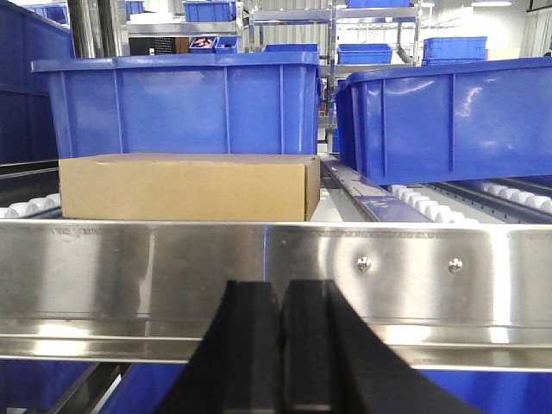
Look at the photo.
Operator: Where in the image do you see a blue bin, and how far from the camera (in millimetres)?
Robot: (181,103), 542 mm
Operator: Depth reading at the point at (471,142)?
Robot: approximately 645 mm
